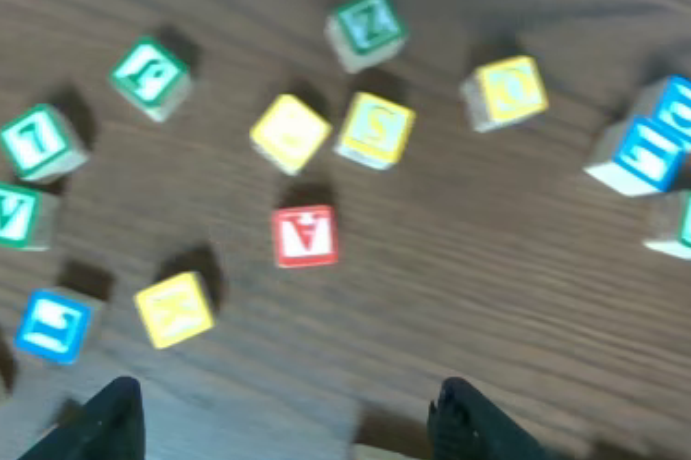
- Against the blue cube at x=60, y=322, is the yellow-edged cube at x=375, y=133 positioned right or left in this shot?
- right
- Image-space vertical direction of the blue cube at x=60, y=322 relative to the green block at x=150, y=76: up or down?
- down
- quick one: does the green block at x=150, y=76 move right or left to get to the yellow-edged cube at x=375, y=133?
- right
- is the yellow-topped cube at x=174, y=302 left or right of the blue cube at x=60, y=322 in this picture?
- right
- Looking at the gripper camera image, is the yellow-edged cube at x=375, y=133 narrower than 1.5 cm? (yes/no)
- no
